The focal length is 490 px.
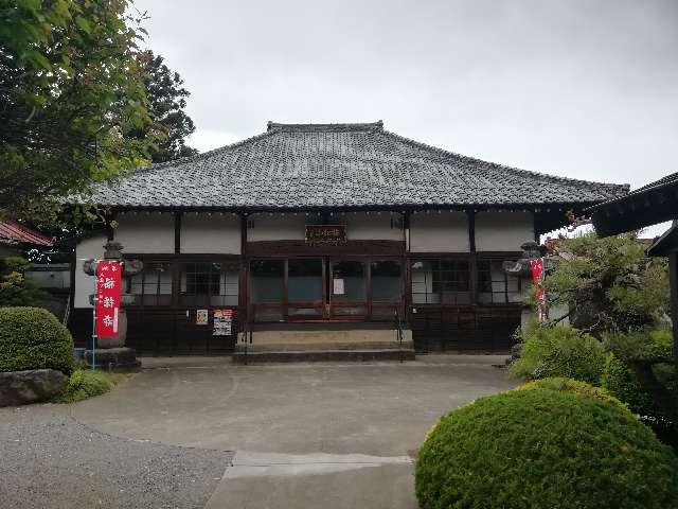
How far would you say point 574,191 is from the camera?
50.6 ft

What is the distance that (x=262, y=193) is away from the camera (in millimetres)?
15508

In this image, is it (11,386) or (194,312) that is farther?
(194,312)

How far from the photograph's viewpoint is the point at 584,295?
205 inches

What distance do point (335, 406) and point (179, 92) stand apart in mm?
30762

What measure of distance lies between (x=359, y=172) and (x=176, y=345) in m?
8.52

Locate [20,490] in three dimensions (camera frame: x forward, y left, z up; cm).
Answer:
(468, 302, -223)

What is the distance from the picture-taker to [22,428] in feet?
23.2

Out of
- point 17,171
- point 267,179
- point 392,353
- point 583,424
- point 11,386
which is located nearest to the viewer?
point 583,424

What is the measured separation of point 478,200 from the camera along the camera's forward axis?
47.8 ft

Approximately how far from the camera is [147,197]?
14.9 meters

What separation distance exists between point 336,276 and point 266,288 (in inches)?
88.7

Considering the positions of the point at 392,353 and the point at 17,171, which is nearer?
the point at 17,171

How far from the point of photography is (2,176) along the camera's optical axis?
4.29 metres

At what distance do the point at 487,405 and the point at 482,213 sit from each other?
12430mm

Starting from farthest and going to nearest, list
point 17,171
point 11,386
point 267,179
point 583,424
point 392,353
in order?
1. point 267,179
2. point 392,353
3. point 11,386
4. point 17,171
5. point 583,424

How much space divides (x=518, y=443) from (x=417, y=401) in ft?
18.3

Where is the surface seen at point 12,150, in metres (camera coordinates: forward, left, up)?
(4.06, 2.69, 0.86)

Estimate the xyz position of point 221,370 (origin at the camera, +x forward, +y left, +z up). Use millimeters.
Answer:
(12445, 2954, -2927)

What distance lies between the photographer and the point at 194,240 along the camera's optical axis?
50.4 ft

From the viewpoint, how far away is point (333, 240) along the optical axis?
15367 mm

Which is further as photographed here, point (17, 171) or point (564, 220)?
point (564, 220)

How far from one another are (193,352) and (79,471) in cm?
994
